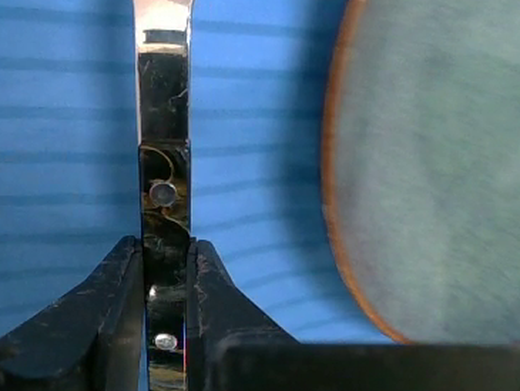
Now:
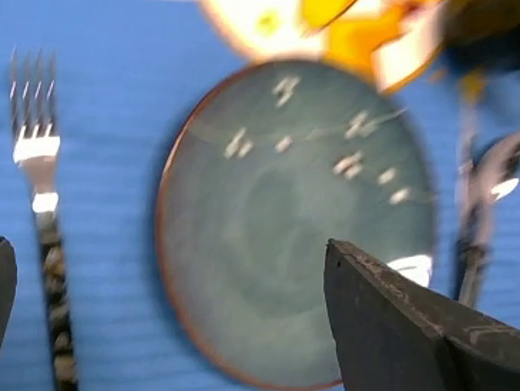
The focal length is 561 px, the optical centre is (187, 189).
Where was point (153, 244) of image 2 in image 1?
[299, 118]
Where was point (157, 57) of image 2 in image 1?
out of view
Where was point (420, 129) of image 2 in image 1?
out of view
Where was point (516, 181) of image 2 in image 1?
out of view
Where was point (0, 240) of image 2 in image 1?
on the gripper
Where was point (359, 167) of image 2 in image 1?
out of view
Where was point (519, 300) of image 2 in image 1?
out of view
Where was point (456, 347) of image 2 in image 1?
on the gripper
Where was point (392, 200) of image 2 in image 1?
out of view
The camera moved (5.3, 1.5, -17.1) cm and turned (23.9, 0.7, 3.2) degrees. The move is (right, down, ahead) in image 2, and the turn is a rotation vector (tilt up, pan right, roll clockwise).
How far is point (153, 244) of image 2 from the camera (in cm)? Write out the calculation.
In image 1: (299, 118)
Lens distortion: small
Without the rotation = (299, 118) rotated by (-23.9, -0.7, -3.2) degrees = (298, 351)
Disparity in x = 298 − 153 = 145 px
Pixels from centre = 298 − 187 = 111 px
Depth = (focal length × move right − pixels from centre × move ahead) / disparity = (561 × 5.3 − 111 × (-17.1)) / 145 = (2973.3 − (-1898.1)) / 145 = 4871.4 / 145 = 33.6 cm
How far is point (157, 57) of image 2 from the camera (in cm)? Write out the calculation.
In image 1: out of view, so can't triangulate
Estimated depth ≈ 34.1 cm
